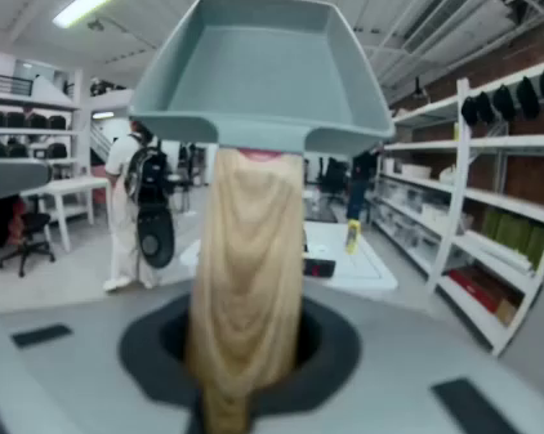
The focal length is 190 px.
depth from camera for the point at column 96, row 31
4.1 ft.
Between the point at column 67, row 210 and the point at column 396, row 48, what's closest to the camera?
The point at column 396, row 48.
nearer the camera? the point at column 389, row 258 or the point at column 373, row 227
The point at column 389, row 258.
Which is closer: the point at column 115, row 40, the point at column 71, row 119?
The point at column 115, row 40.
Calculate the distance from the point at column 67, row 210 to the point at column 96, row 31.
9.4 ft.
